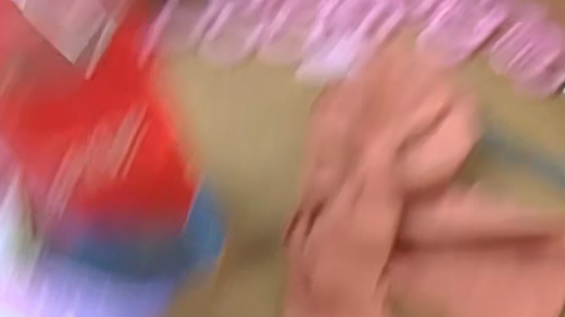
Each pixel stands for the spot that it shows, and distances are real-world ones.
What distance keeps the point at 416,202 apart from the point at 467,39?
0.142m

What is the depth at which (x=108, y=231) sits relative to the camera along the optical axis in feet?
1.189

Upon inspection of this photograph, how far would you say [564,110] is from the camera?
0.433 meters

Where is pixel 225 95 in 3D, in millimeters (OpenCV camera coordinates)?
(-34, -39, 476)

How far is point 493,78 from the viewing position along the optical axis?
45.2cm

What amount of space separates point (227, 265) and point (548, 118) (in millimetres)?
209

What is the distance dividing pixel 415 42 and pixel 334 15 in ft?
0.189

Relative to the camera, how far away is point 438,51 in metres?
0.471

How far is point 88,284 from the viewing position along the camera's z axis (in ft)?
1.149

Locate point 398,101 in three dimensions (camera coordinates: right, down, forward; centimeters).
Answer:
(6.6, -3.2, 41.7)

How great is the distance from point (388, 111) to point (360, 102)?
0.065ft

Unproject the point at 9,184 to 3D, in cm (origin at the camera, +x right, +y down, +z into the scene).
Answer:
(-13.0, 1.4, 37.6)

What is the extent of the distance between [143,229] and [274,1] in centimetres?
20.8

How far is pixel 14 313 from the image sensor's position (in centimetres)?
35.4

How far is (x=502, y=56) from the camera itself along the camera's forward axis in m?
0.458

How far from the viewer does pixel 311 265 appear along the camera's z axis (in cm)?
37.7

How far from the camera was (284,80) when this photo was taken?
0.482 metres
